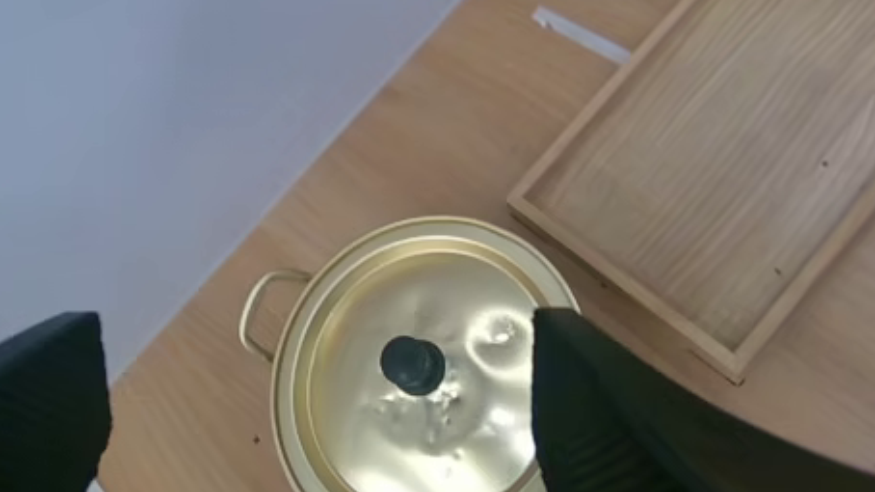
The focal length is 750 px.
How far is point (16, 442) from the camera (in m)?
0.089
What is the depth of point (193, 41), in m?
0.427
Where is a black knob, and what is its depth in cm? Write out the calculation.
Location: (411, 363)
Edges: (403, 390), (420, 340)
Span in the image = √((420 - 403)² + (390 - 340)²) = 53 px
True span ≈ 2.4 cm
Distance from the camera = focal length · true span / span in the image = 750 · 2.4 / 53 = 34.0 cm
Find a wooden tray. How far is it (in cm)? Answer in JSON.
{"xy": [762, 122], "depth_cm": 43.6}
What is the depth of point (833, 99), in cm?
42.7
